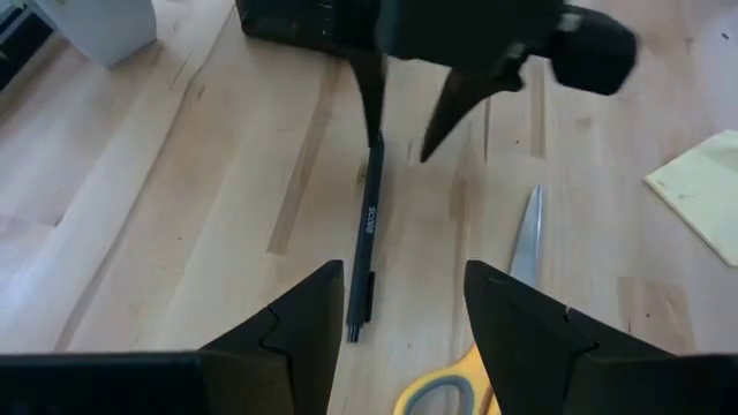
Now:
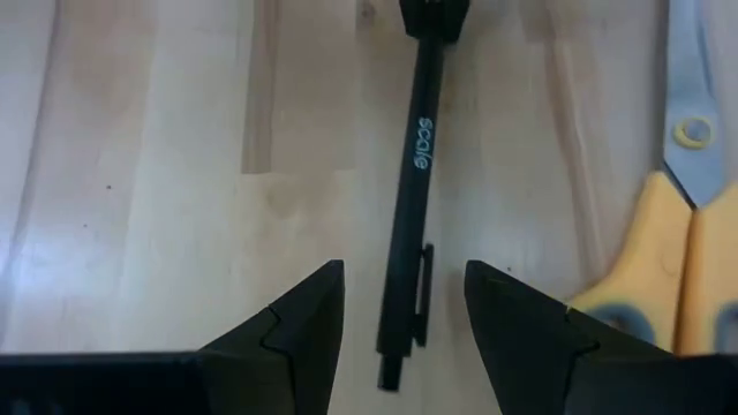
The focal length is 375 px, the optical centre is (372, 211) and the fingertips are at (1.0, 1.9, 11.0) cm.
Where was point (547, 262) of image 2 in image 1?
[430, 343]
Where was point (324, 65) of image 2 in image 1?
[332, 199]
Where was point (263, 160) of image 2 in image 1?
[281, 247]
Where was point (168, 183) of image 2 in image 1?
[219, 246]
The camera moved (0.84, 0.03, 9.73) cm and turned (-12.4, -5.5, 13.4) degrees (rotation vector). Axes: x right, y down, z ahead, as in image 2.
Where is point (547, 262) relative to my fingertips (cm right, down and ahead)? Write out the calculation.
Same point in image 1: (430, 343)
Lens distortion: small
Without the rotation = (430, 343) rotated by (12.4, 5.5, -13.4) degrees = (483, 239)
Shift in x = 483 - 547 = -64 px
Pixels from centre = 483 - 372 = 111 px
Depth = (focal length × move right - pixels from centre × move ahead) / shift = (375 × 0.84 - 111 × 9.73) / (-64) = (315 - 1080.03) / (-64) = -765.03 / (-64) = 12.0 cm
Right of the camera = (x - centre x) × depth / focal length = (547 - 372) × 12.0 / 375 = 5.6 cm
Down from the camera = (y - centre y) × depth / focal length = (262 - 211) × 12.0 / 375 = 1.6 cm
Offset = (right, down, depth) - fingertips = (5.6, 1.6, 12.0) - (1.0, 1.9, 11.0) = (4.6, -0.3, 1.0) cm
Between the fingers? maybe
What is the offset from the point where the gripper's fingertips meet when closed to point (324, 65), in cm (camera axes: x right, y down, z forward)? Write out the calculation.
Same point in image 1: (332, 199)
Lens distortion: small
Without the rotation = (332, 199) rotated by (12.4, 5.5, -13.4) degrees = (356, 123)
Shift in y = 123 - 65 = 58 px
Pixels from centre = 123 - 211 = -88 px
Depth = (focal length × move down - pixels from centre × move ahead) / shift = (375 × 0.03 - (-88) × 9.73) / 58 = (11.25 - (-856.24)) / 58 = 867.49 / 58 = 15.0 cm
Right of the camera = (x - centre x) × depth / focal length = (324 - 372) × 15.0 / 375 = -1.9 cm
Down from the camera = (y - centre y) × depth / focal length = (65 - 211) × 15.0 / 375 = -5.8 cm
Offset = (right, down, depth) - fingertips = (-1.9, -5.8, 15.0) - (1.0, 1.9, 11.0) = (-2.9, -7.7, 4.0) cm
Between the fingers? no
